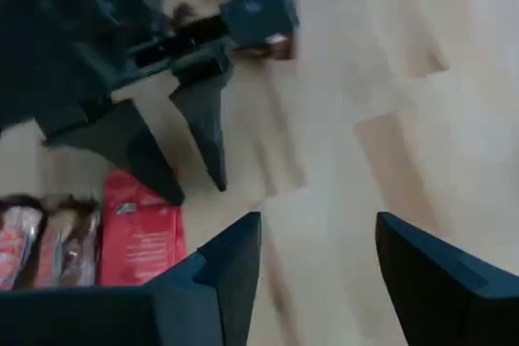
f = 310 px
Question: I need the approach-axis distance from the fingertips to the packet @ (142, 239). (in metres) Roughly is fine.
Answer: roughly 0.07 metres

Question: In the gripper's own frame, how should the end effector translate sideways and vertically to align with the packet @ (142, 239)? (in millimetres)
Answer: left: 108 millimetres, down: 52 millimetres

